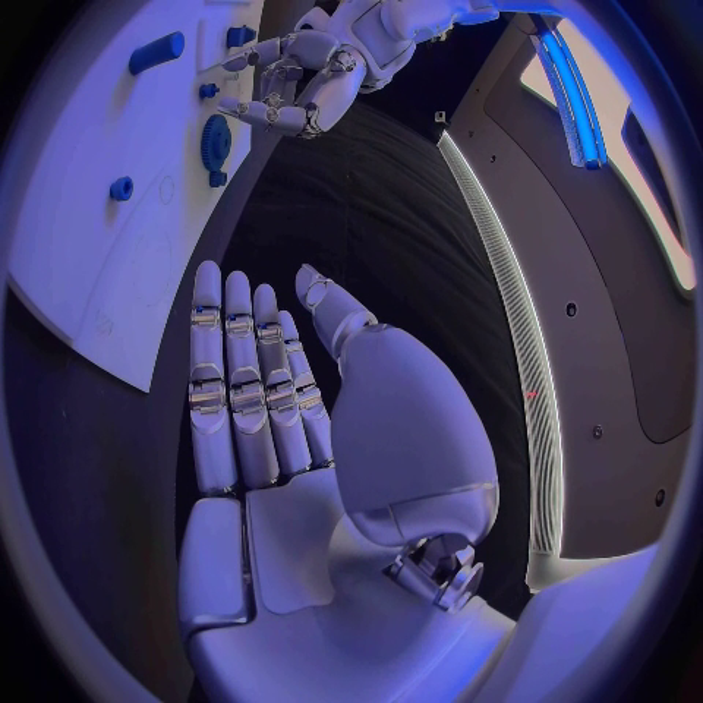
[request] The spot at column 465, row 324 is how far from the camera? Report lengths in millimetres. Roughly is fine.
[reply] 1067
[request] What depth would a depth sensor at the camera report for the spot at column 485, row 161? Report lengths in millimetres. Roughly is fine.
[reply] 1505
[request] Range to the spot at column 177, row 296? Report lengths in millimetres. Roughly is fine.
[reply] 199
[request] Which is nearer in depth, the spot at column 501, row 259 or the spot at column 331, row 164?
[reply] spot at column 331, row 164
